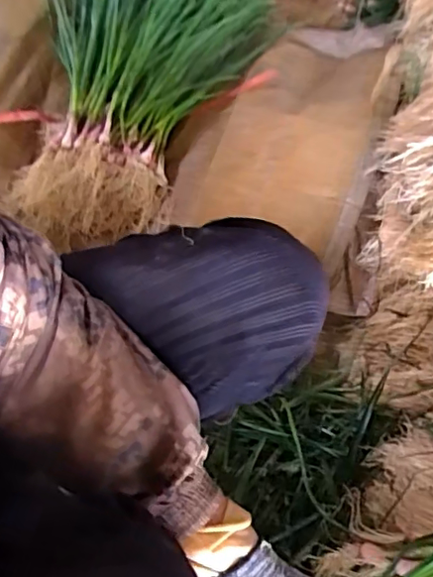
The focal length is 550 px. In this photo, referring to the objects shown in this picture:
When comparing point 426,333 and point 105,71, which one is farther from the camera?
point 105,71

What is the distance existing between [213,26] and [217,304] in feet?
2.180

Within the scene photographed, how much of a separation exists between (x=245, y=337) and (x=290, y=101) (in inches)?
23.57

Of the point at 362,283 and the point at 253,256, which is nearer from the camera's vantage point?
the point at 253,256

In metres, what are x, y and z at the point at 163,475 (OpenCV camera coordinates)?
(-0.034, 0.120, 0.352)

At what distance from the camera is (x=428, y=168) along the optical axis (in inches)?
25.90

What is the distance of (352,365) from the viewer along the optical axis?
0.767 metres

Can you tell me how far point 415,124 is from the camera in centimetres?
73.0

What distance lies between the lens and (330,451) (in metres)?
0.688

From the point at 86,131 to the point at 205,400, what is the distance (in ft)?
1.741

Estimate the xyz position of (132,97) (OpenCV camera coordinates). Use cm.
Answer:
(-12.6, -28.5, 83.4)

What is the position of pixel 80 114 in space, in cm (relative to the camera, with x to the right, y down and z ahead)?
(-19.8, -25.3, 81.1)

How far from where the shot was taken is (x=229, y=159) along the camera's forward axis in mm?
813

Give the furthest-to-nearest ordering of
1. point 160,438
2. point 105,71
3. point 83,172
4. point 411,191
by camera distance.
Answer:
point 105,71 > point 83,172 > point 411,191 > point 160,438

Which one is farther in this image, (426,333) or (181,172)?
(181,172)

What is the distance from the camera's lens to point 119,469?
1.145 feet

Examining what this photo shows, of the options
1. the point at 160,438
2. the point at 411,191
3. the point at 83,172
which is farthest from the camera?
the point at 83,172

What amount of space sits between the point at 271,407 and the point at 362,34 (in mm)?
712

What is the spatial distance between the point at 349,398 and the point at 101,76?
58.9 cm

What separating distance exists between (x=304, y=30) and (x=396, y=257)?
559 millimetres

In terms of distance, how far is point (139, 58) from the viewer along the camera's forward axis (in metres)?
0.835

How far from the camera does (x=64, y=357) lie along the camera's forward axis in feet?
1.100

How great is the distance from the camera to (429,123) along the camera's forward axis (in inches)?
27.77
